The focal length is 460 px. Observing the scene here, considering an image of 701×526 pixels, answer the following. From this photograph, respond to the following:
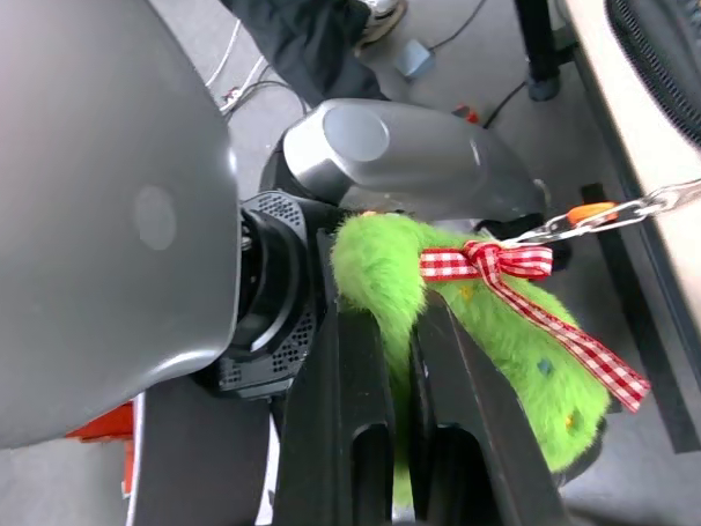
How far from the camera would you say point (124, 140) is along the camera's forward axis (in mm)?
106

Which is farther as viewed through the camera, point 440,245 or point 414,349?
point 440,245

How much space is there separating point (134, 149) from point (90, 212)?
0.019m

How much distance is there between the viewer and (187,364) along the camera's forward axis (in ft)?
0.430

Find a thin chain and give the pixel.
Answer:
(621, 206)

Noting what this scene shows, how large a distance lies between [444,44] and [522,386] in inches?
47.39

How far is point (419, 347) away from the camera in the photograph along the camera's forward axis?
74mm

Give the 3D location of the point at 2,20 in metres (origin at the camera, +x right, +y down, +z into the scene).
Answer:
(-0.071, -0.049, 0.089)

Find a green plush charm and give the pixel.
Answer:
(494,350)

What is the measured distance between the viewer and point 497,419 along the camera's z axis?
64 millimetres

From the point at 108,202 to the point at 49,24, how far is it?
0.039 m

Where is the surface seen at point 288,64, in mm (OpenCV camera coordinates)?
(-114, -368, 831)

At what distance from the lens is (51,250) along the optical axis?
0.095 metres

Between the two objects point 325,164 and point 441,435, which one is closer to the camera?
point 441,435

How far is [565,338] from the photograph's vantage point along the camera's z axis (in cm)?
10.1

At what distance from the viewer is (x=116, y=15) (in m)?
0.107

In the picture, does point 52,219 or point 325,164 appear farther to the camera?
point 325,164

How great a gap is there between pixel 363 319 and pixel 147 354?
0.069 meters

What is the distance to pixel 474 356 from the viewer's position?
74 millimetres
